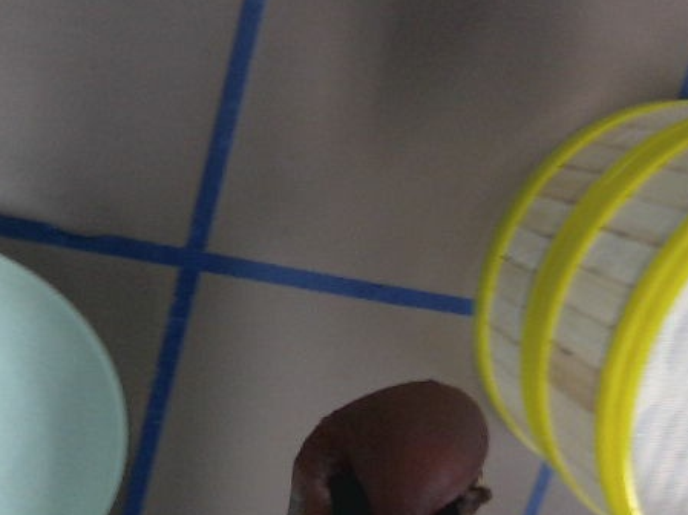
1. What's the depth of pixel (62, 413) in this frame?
Roughly 33.7 cm
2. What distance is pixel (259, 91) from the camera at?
Roughly 32.2 cm
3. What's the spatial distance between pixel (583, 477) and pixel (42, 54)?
Roughly 30.1 cm
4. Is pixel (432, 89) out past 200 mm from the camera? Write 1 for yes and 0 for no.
1
